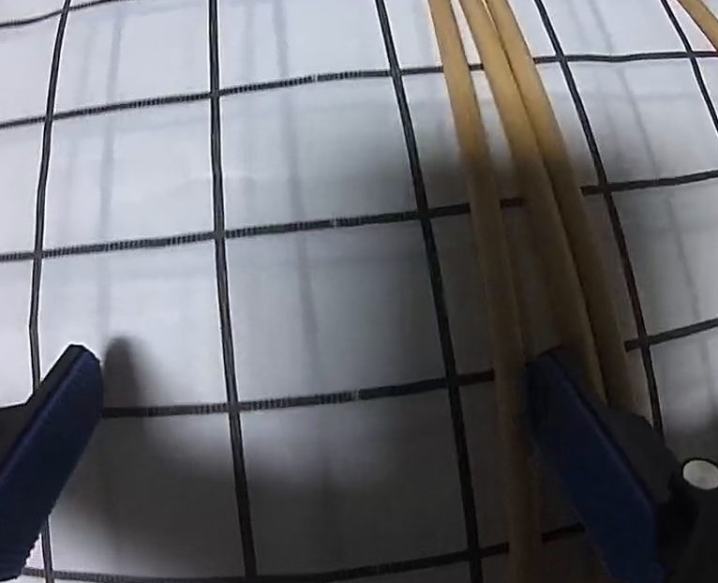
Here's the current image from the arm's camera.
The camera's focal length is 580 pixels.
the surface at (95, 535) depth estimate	4.4 in
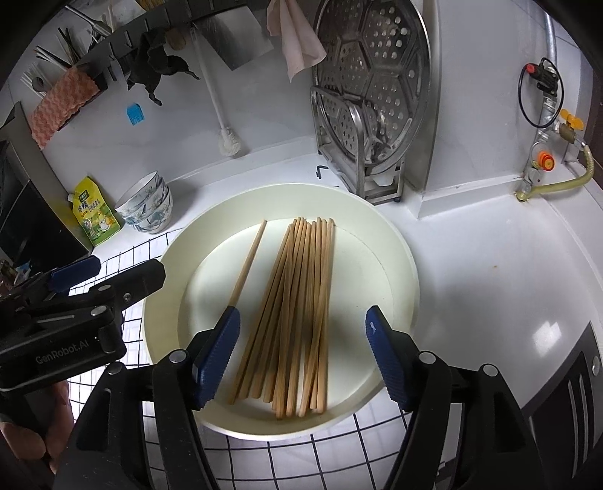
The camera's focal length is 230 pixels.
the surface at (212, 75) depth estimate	12.4 in
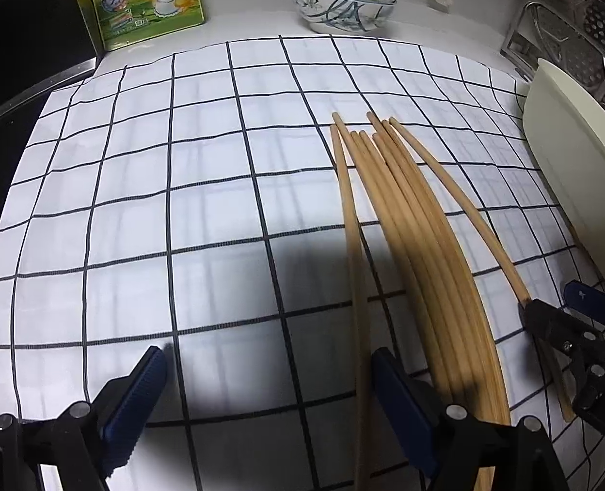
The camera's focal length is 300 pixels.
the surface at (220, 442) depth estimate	3.8 in
